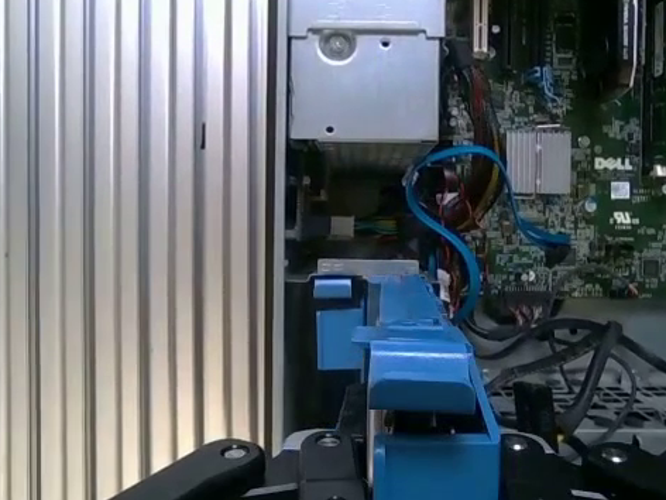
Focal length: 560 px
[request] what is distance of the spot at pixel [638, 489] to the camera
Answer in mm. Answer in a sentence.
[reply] The distance between the lens and the spot at pixel [638, 489] is 99 mm.
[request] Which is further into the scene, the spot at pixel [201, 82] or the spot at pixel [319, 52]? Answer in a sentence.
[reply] Comparing the spot at pixel [319, 52] and the spot at pixel [201, 82], the more distant object is the spot at pixel [201, 82].
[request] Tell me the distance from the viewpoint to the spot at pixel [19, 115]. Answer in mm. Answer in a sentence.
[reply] In camera coordinates, the spot at pixel [19, 115] has a depth of 397 mm.
